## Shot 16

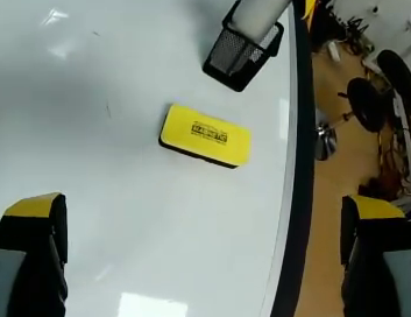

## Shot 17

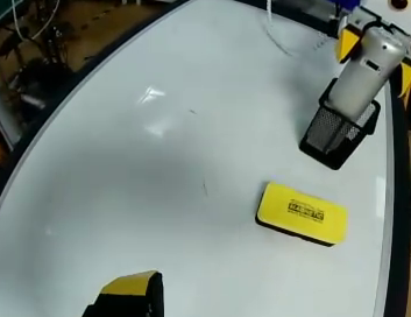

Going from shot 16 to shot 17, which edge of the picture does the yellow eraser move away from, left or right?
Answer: Left.
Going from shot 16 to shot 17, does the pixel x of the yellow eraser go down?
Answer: No.
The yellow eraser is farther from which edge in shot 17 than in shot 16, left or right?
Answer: Left.
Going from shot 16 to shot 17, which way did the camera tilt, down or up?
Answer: Up.
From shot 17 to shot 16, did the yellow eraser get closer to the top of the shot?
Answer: Yes.
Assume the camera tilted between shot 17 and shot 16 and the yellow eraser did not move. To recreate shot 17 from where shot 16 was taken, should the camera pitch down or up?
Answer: Up.
